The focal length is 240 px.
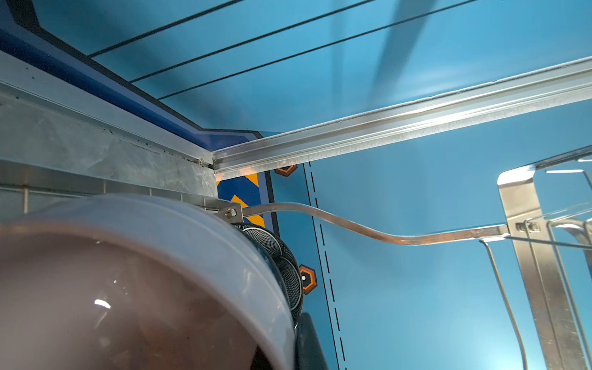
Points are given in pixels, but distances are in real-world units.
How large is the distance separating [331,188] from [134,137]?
0.297 m

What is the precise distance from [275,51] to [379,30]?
96 mm

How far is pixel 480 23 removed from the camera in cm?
24.2

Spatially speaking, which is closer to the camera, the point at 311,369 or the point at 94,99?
the point at 311,369

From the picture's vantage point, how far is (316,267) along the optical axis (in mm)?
419

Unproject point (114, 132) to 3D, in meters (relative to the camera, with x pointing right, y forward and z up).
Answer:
(-0.179, 0.234, 0.048)

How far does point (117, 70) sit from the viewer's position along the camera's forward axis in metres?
0.202

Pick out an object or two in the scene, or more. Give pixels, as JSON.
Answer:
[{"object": "dark blue bowl", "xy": [285, 267]}, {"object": "pale lilac bowl", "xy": [103, 295]}]

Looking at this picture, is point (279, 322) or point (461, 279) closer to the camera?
point (279, 322)

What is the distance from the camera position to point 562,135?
0.378 metres

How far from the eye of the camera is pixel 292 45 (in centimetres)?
21.9

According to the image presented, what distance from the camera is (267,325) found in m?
0.066

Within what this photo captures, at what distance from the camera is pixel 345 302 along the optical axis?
406 mm

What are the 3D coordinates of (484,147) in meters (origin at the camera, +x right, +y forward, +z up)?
(0.301, 0.395, 0.055)

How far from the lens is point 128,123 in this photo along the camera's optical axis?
24.9cm

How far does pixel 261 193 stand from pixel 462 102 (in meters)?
0.355

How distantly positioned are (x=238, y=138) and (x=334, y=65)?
0.662 feet
